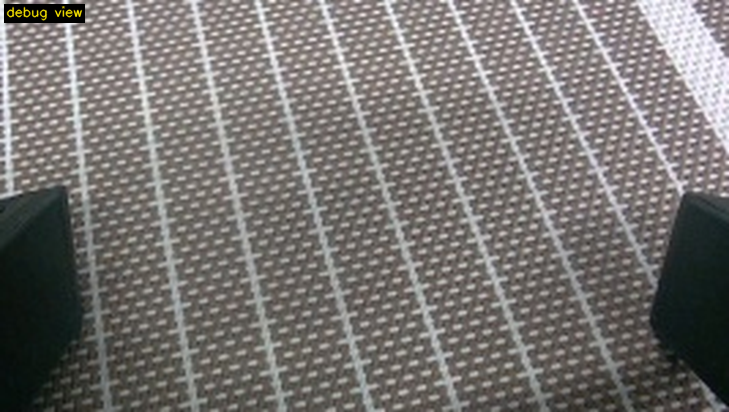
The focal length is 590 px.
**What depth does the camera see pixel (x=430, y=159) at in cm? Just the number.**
10.8

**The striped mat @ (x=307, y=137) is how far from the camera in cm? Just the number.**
10.8

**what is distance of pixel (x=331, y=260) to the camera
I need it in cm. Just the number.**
9.9

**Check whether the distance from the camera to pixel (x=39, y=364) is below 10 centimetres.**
yes

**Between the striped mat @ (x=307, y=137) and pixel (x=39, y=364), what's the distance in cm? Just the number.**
5.7

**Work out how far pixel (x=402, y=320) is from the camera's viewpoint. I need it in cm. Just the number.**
9.6

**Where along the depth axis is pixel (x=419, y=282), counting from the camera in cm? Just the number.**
9.9

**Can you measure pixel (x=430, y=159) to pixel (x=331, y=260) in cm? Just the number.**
2.6

